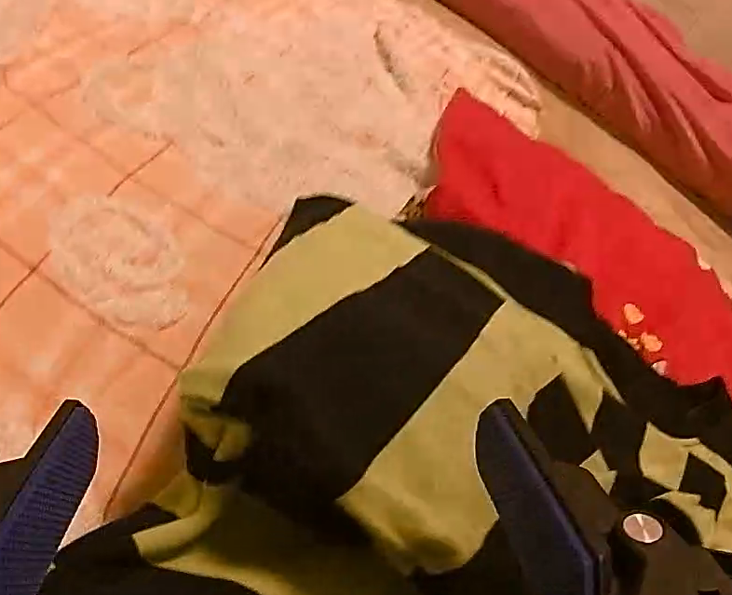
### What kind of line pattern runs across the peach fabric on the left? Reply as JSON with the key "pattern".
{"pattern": "grid"}

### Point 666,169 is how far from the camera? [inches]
28.9 in.

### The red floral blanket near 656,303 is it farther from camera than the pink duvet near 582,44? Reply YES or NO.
NO.

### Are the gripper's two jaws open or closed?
Open

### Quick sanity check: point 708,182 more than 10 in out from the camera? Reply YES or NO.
YES.

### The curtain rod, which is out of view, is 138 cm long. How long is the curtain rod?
The curtain rod is 138 cm long.

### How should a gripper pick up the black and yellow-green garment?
Pinch a raised fold and lift gently

